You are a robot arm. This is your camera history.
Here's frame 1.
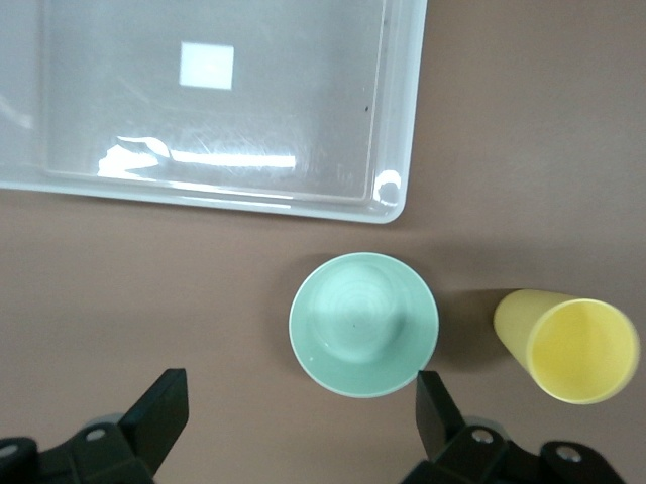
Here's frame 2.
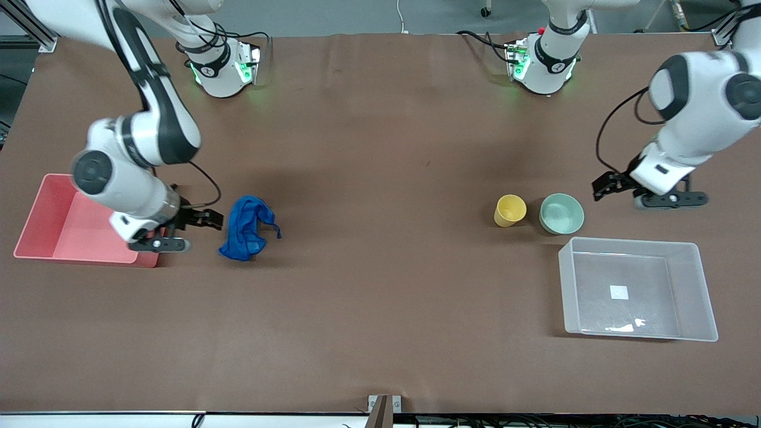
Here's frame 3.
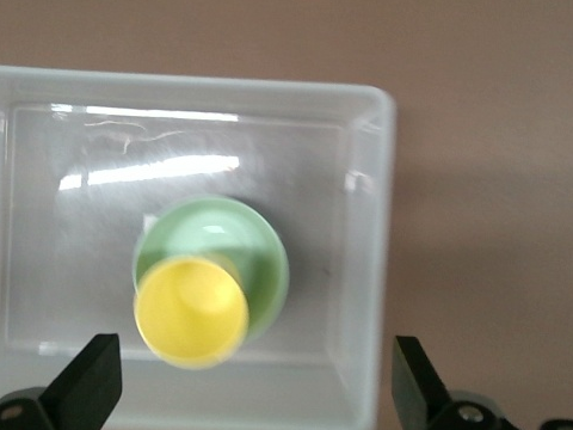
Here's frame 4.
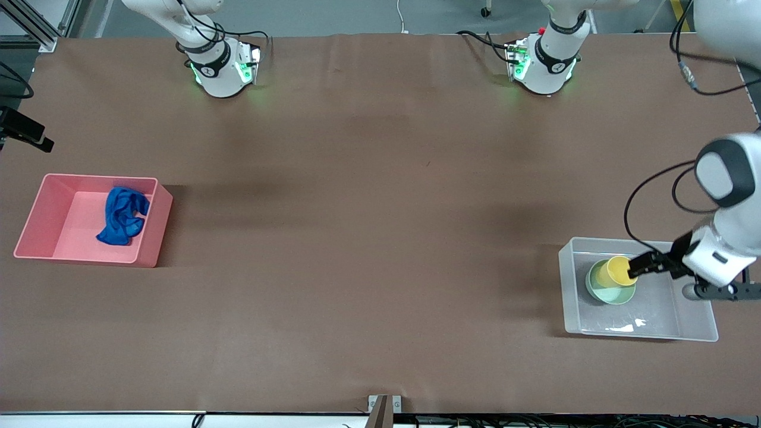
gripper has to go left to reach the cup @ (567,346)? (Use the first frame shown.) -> no
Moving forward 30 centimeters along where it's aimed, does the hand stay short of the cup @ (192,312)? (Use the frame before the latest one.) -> no
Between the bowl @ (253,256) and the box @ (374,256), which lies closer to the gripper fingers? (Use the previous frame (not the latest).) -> the box
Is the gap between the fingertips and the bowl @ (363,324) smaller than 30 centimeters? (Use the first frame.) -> yes
